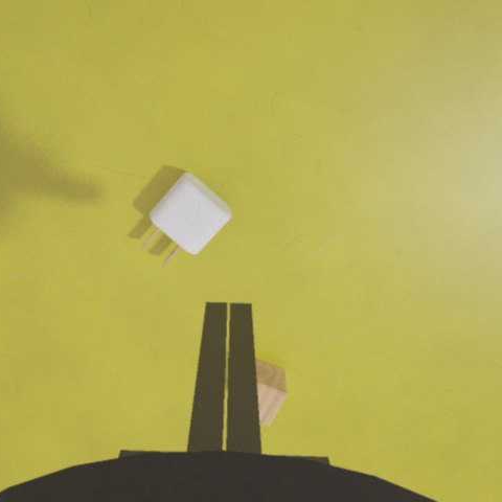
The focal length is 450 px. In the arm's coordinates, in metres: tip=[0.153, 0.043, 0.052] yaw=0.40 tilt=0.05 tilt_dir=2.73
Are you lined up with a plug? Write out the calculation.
Plug: pixel (188, 215)
Spot straight below the gripper: (236, 227)
Gap right in the picture ≈ -0.021 m
Gap up in the picture ≈ 0.010 m
Picture right, in the arm's axes = (cos(yaw), sin(yaw)) = (cos(0.40), sin(0.40)) = (0.921, 0.389)
Picture up, in the arm's axes = (-sin(yaw), cos(yaw)) = (-0.389, 0.921)
Move = gap right * picture right + gap up * picture up = -0.021 * (0.921, 0.389) + 0.010 * (-0.389, 0.921) = (-0.023, 0.001) m
New position = tip + move = (0.153, 0.043) + (-0.023, 0.001) = (0.130, 0.044) m
Distance to move = sqrt((-0.023)^2 + 0.001^2) = 0.023 m
Lined up (within 0.02 m)? 0.023 >= 0.02, so no
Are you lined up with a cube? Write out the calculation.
Cube: pixel (270, 390)
Spot straight below the gripper: (236, 227)
Gap right in the picture ≈ 0.020 m
Gap up in the picture ≈ -0.074 m
Picture right, in the arm's axes = (cos(yaw), sin(yaw)) = (cos(0.40), sin(0.40)) = (0.921, 0.389)
Picture up, in the arm's axes = (-sin(yaw), cos(yaw)) = (-0.389, 0.921)
Move = gap right * picture right + gap up * picture up = 0.020 * (0.921, 0.389) + (-0.074) * (-0.389, 0.921) = (0.047, -0.060) m
New position = tip + move = (0.153, 0.043) + (0.047, -0.060) = (0.200, -0.017) m
Distance to move = sqrt(0.047^2 + (-0.060)^2) = 0.076 m
Lined up (within 0.02 m)? 0.076 >= 0.02, so no
